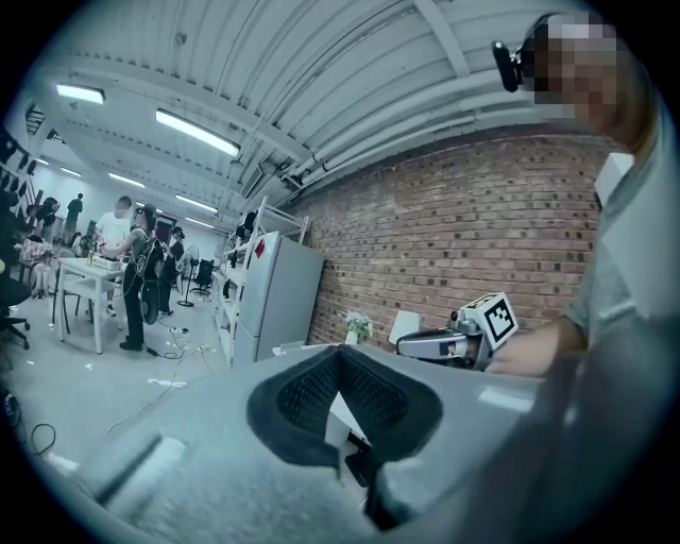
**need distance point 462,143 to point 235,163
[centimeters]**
about 256.2 centimeters

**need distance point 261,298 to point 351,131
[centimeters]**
about 162.0 centimeters

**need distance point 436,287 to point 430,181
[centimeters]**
about 81.3 centimeters

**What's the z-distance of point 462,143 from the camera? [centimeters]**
about 89.5 centimeters

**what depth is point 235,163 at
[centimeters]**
about 170.6 centimeters

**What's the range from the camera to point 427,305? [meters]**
about 0.911 meters

